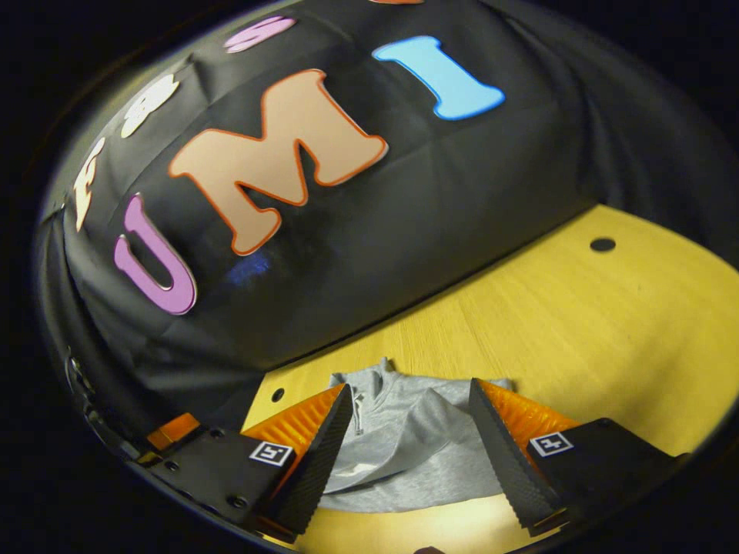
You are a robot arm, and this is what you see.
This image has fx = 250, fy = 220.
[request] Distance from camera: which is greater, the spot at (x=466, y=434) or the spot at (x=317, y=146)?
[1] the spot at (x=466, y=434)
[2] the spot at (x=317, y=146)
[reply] [2] the spot at (x=317, y=146)
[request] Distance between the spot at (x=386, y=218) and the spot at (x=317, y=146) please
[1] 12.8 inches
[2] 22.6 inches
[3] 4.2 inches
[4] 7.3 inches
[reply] [4] 7.3 inches
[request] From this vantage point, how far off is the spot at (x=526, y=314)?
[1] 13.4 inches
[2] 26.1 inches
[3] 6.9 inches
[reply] [1] 13.4 inches
